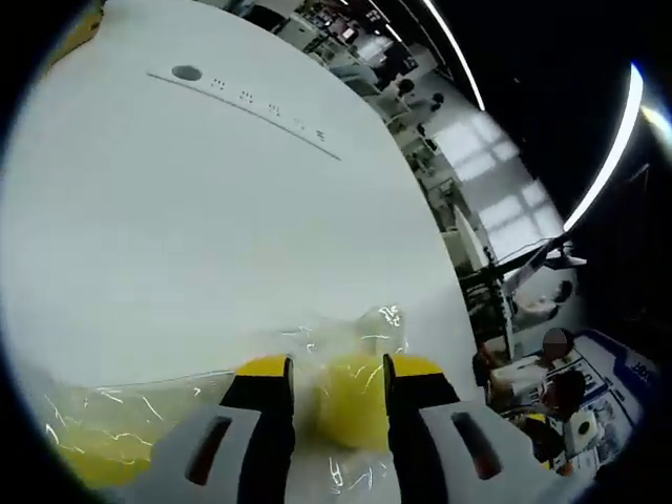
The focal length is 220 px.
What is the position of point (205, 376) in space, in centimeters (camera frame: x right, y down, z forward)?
(-7.1, 6.6, 8.8)

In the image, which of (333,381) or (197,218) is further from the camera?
(333,381)

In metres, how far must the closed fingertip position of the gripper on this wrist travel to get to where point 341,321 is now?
0.058

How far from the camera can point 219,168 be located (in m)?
0.148

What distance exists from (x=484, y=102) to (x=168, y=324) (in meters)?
6.066

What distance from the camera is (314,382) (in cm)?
13.5

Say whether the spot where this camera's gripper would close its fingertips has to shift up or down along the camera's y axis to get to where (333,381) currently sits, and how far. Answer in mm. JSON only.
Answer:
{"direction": "down", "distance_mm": 45}

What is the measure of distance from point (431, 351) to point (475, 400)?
283 millimetres

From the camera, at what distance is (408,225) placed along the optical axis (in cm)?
42.0

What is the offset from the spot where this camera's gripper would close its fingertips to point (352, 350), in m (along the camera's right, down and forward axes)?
(0.013, 0.032, 0.051)

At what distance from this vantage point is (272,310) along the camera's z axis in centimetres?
13.9

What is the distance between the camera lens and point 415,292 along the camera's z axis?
0.315m

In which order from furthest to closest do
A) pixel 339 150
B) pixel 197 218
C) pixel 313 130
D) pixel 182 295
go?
pixel 339 150
pixel 313 130
pixel 197 218
pixel 182 295

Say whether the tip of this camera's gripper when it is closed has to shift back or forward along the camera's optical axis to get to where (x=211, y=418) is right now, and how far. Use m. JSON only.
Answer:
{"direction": "back", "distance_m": 0.076}

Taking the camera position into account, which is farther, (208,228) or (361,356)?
(361,356)

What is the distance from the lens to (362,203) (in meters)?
0.305

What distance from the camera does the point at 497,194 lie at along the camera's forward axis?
3.579 meters

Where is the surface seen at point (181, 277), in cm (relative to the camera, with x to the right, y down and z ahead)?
(-8.9, 1.4, 10.1)

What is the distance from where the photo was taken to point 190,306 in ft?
0.327

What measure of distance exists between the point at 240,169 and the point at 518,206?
4.842 m

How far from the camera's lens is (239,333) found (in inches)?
4.53

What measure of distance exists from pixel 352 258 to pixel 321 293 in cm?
6.4

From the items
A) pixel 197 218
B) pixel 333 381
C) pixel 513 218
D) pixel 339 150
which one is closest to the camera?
pixel 197 218

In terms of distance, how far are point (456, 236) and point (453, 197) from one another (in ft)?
8.407

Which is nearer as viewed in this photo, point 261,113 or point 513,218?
point 261,113

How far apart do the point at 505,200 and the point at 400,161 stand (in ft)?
13.982

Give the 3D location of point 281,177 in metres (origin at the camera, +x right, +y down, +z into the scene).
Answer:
(-0.056, -0.071, 0.200)
